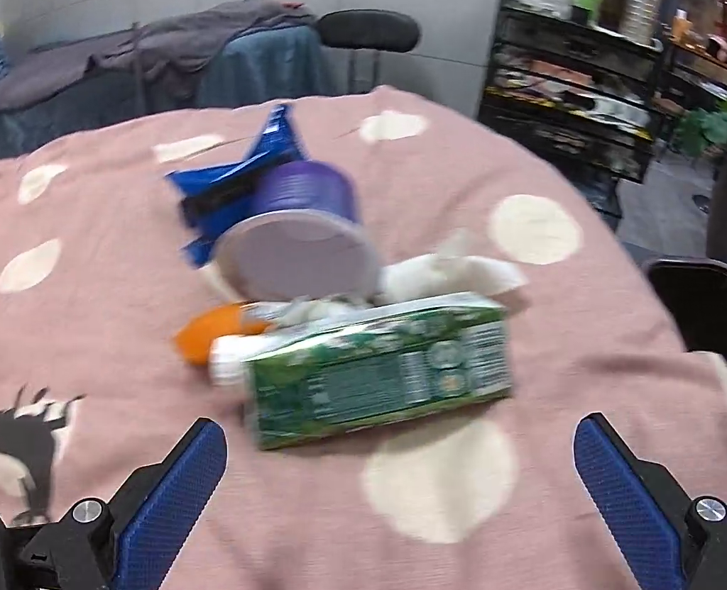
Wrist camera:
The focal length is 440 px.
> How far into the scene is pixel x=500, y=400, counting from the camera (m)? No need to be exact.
0.19 metres
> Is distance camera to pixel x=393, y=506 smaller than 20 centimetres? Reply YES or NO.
YES
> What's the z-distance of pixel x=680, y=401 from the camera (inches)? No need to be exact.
7 inches
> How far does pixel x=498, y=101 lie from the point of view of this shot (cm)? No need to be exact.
69 centimetres
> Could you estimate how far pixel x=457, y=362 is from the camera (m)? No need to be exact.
0.19 metres
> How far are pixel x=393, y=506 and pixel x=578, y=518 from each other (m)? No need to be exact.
0.07 metres
